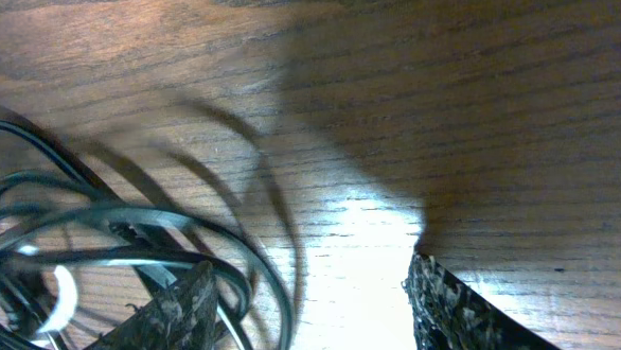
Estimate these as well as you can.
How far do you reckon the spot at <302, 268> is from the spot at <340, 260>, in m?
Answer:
Looks like 0.013 meters.
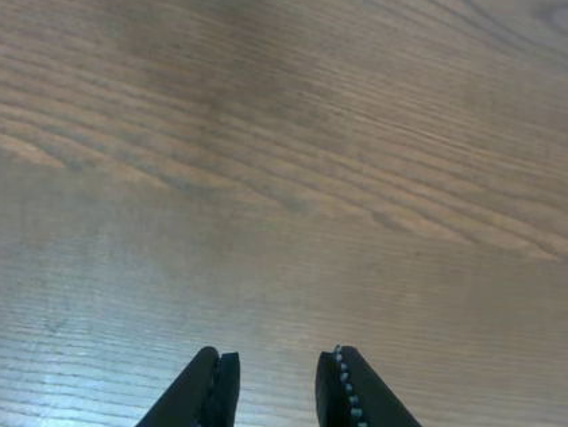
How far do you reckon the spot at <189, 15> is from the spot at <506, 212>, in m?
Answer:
Looks like 0.331 meters.
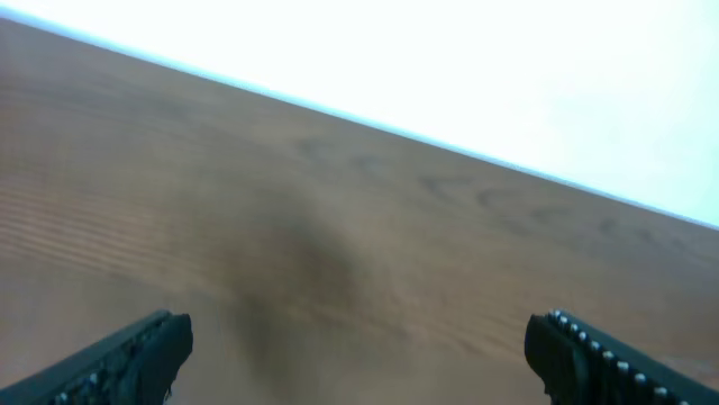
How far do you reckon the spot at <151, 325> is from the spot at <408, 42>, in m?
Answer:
Looks like 0.513 meters.
